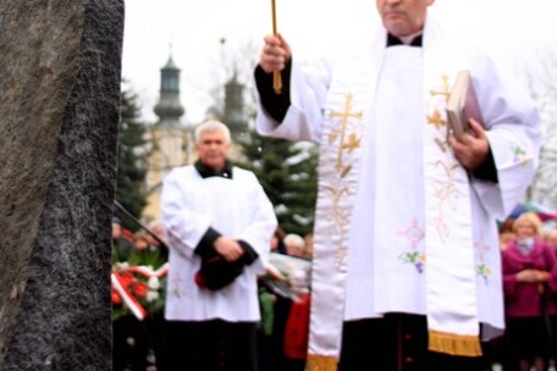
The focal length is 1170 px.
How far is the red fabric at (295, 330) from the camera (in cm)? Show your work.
Edges: (299, 294), (294, 359)
Actual span ≈ 37.6 cm
Apparent span = √((299 - 294)² + (359 - 294)²) = 65 px
Distance = focal length × actual span / apparent span = 1170 × 37.6 / 65 = 676.8 cm
